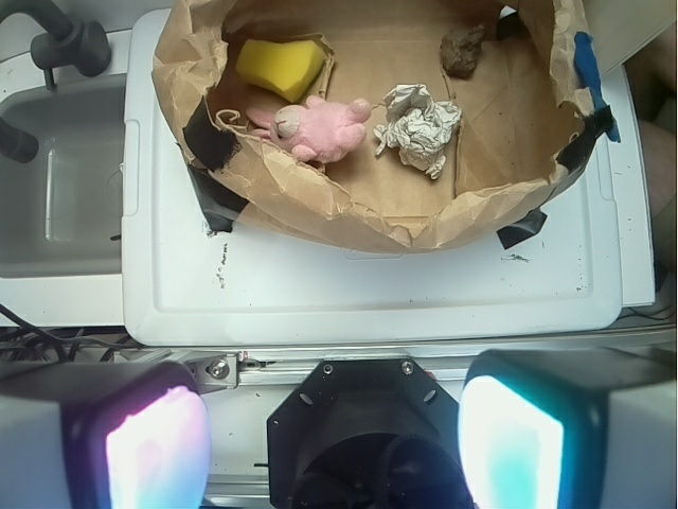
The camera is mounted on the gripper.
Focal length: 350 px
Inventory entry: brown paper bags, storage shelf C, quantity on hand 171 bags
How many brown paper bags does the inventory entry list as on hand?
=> The entry lists 171 bags on hand.
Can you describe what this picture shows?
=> An open brown paper bag with a few small items inside sits on a white plastic lid beside a gray sink, with parts of a robot gripper at the bottom.
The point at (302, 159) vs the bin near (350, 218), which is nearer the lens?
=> bin near (350, 218)
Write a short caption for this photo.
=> Paper bag holding assorted small items
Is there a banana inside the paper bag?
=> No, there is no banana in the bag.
